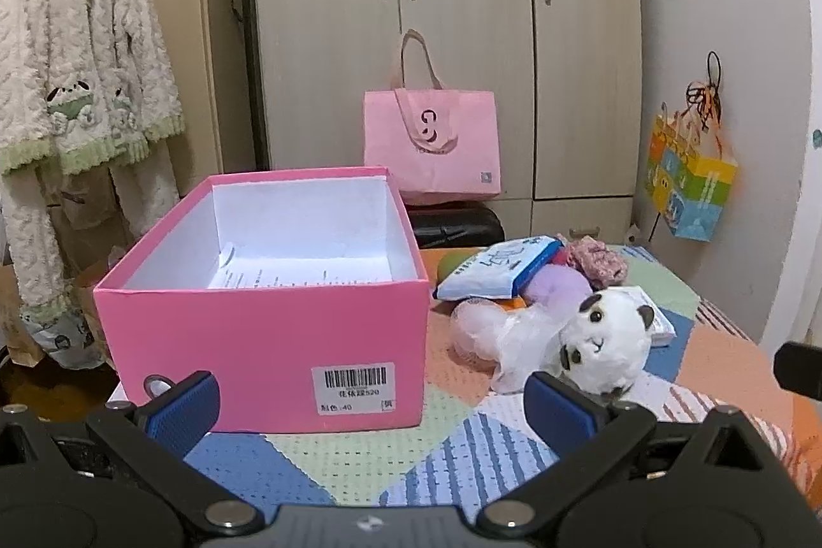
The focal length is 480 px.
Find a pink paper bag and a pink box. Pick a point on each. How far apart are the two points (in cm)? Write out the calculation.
Pink paper bag: at (437, 140), depth ≈ 107.8 cm
Pink box: at (327, 327), depth ≈ 26.7 cm
Offset in the image plane ≈ 37.4 cm
Depth offset = 107.8 - 26.7 = 81.1 cm
Total distance = √(offset in the image plane² + depth offset²) = √(37.4² + 81.1²) = 89.3 cm
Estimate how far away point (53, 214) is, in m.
1.301
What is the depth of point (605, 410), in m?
0.097
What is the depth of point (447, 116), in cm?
107.8
